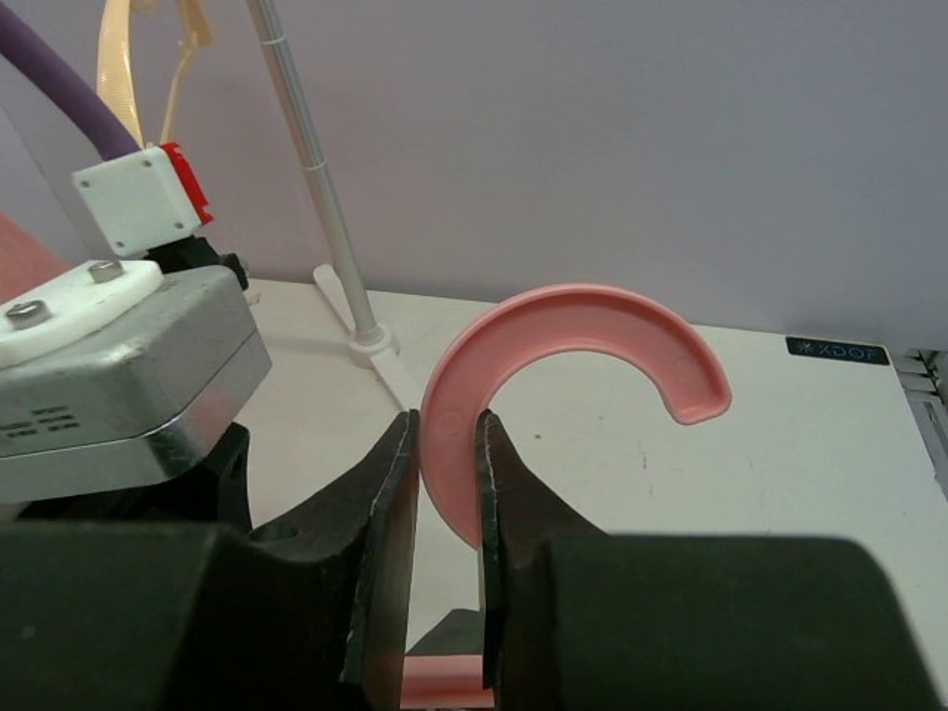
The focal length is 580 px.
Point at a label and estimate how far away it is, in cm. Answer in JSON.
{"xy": [797, 347], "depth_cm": 69.8}
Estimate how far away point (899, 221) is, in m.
0.598
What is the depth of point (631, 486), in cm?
57.0
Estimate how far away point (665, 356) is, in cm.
14.3
